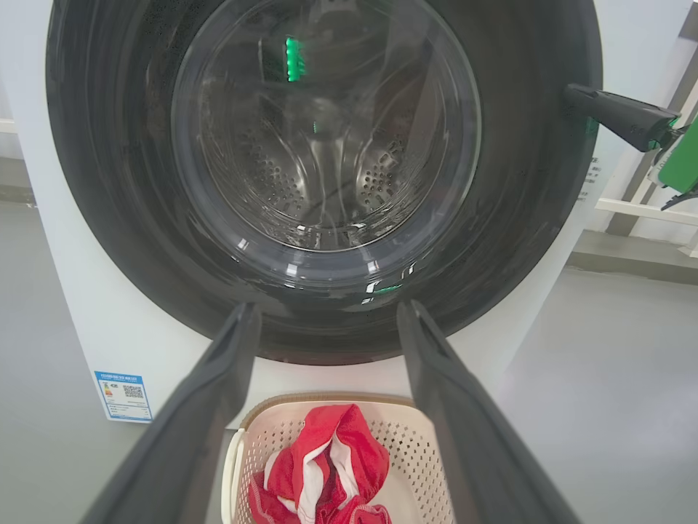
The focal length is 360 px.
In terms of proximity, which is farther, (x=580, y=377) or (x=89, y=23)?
(x=580, y=377)

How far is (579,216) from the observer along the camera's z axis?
15.31 inches

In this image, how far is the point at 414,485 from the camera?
1.721 ft

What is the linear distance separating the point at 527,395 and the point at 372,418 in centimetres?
41.9

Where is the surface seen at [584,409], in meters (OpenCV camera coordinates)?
(0.480, 0.300, 0.749)

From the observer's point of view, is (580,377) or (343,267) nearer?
(343,267)

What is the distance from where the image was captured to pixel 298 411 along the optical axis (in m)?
0.487

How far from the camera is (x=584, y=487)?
1.946 feet

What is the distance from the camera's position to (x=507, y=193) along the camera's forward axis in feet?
1.110

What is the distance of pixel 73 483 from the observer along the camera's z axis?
46.5 cm

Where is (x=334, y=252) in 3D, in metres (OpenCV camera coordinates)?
(-0.018, -0.011, 0.426)

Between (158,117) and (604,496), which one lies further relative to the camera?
(604,496)

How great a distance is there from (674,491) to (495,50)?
2.559 ft

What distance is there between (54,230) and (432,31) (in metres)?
0.414

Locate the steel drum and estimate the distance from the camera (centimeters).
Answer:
(373, 175), 38.2 centimeters

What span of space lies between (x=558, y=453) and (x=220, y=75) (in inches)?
30.43

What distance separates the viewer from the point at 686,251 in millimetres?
1428

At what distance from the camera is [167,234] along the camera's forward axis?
0.349 metres
